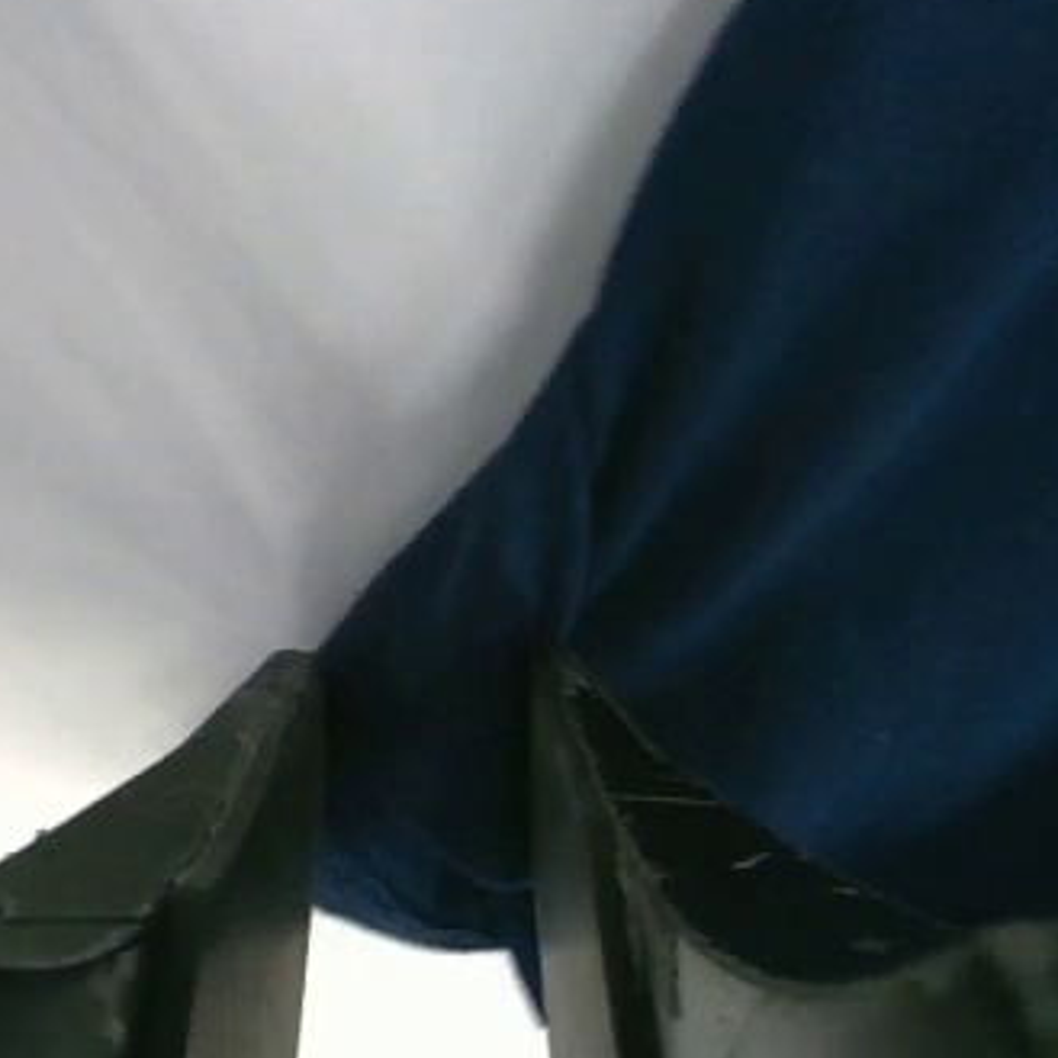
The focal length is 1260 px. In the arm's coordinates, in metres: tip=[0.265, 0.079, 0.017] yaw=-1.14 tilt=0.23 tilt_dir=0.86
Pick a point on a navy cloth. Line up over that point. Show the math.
Navy cloth: at (963, 471)
Spot straight below the gripper: (420, 677)
Error right in the image ≈ 0.057 m
Error up in the image ≈ 0.030 m
Image right, in the arm's axes = (cos(yaw), sin(yaw)) = (cos(-1.14), sin(-1.14)) = (0.418, -0.909)
Image up, in the arm's axes = (-sin(yaw), cos(yaw)) = (0.909, 0.418)
Move = error right * image right + error up * image up = 0.057 * (0.418, -0.909) + 0.030 * (0.909, 0.418) = (0.051, -0.039) m
New position = tip + move = (0.265, 0.079) + (0.051, -0.039) = (0.316, 0.040) m
Distance to move = sqrt(0.051^2 + (-0.039)^2) = 0.064 m
Lined up before moving (within 0.02 m)? 0.064 >= 0.02, so no
